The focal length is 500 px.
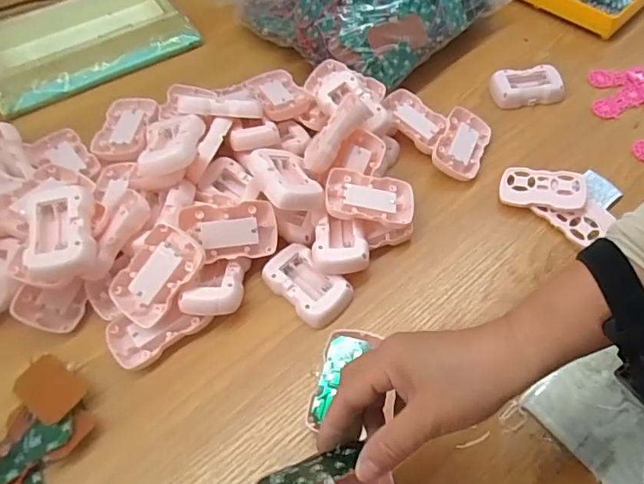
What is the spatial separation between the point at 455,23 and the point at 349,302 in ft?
1.390

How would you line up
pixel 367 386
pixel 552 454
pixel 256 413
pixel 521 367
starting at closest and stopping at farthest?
1. pixel 521 367
2. pixel 367 386
3. pixel 552 454
4. pixel 256 413

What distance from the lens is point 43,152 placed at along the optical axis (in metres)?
0.635

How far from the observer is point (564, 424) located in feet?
1.331

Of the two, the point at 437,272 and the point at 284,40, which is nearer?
the point at 437,272

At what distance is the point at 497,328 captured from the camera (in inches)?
11.56

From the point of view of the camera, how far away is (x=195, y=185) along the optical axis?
56.5cm

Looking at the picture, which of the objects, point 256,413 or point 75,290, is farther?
point 75,290

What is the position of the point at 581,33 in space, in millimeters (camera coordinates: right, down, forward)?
(396, -317, 698)

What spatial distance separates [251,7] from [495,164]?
0.460 m

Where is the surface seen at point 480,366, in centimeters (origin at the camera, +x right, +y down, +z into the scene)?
(9.3, 7.2, 28.4)

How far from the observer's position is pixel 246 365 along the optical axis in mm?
483

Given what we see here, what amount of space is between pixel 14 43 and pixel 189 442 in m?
0.655

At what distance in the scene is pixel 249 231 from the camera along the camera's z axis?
1.705 feet

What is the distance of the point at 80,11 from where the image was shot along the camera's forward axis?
802 millimetres

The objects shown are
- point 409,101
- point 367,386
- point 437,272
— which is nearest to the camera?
point 367,386

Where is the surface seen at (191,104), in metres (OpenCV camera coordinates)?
(-0.138, -0.153, 0.570)

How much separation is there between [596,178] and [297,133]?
36.4cm

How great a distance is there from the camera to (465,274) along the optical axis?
0.503 metres

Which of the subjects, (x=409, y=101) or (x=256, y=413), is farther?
(x=409, y=101)

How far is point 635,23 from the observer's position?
2.262 feet

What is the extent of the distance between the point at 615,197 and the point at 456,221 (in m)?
0.183

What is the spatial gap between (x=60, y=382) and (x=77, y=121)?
0.397 m
